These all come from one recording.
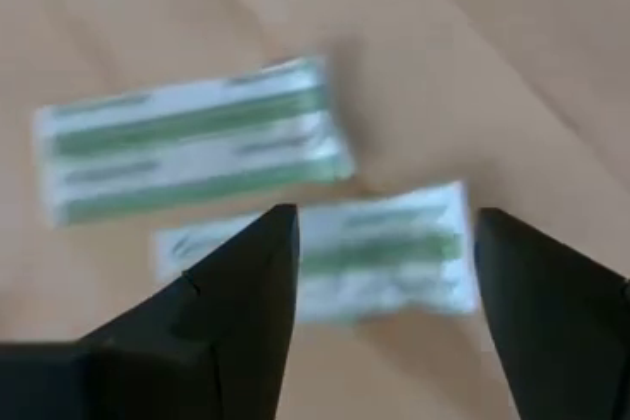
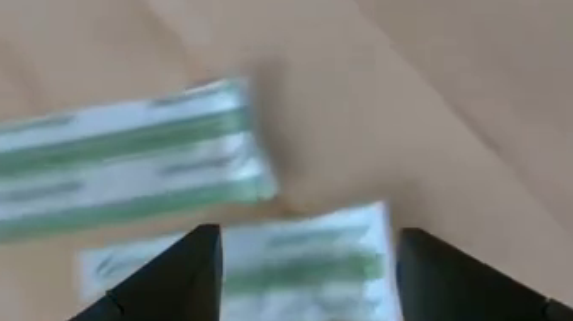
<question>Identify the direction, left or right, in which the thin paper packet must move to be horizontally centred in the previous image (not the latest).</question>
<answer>Right.</answer>
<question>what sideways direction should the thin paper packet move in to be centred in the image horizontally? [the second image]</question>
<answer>Right.</answer>
